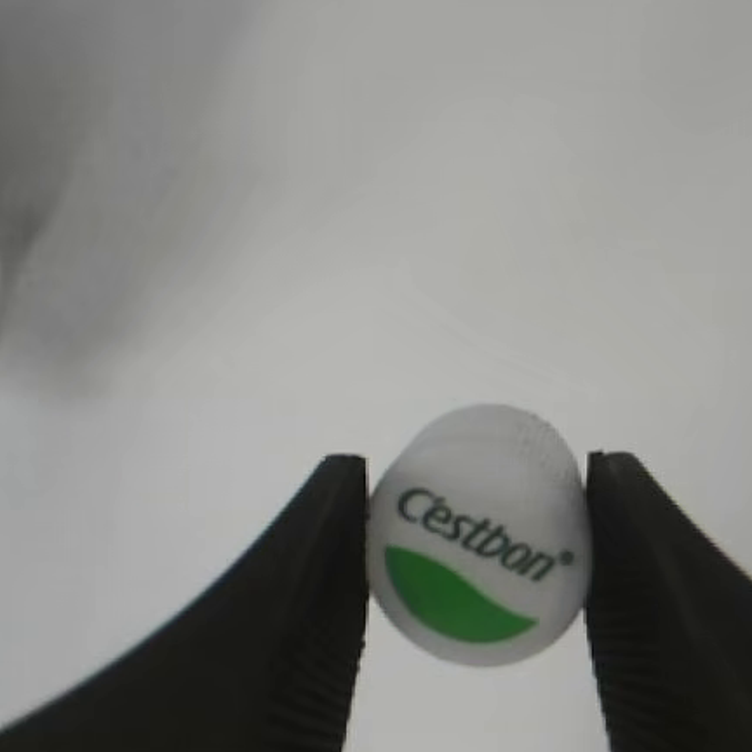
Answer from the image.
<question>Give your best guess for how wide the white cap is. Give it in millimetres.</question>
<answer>28 mm</answer>
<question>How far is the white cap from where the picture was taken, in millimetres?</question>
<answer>105 mm</answer>
